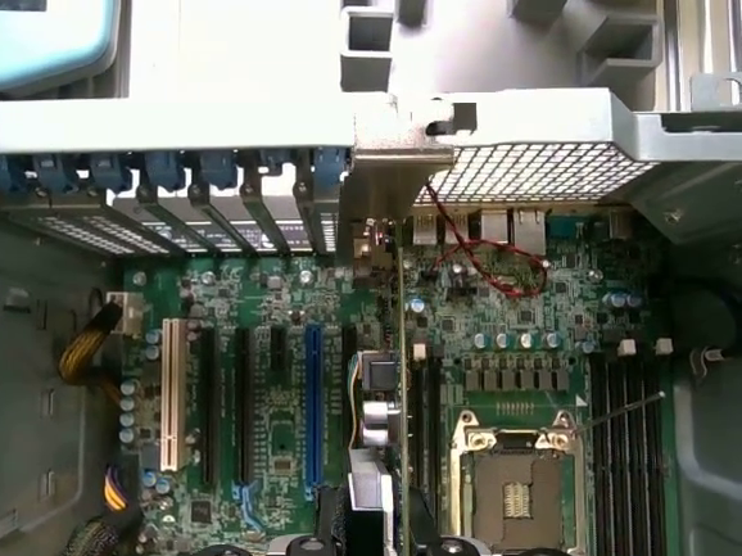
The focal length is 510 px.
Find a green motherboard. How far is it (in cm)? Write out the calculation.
Pixel: (275, 326)
Opposite edges: (122, 404), (666, 404)
Size in the image = 666 - 122 = 544 px
Actual size ≈ 31.5 cm
Distance = focal length * actual size / size in the image = 510 * 31.5 / 544 = 29.5 cm
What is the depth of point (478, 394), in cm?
29.4
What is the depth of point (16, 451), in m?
0.218
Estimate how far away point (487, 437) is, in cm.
29.0
